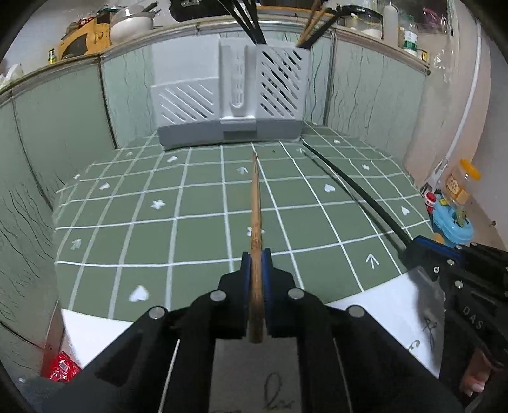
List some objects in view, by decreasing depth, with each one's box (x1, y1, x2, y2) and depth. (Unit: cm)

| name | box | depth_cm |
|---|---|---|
| white plastic utensil holder | [151, 35, 310, 149] | 24.8 |
| black chopstick | [302, 142, 411, 246] | 14.7 |

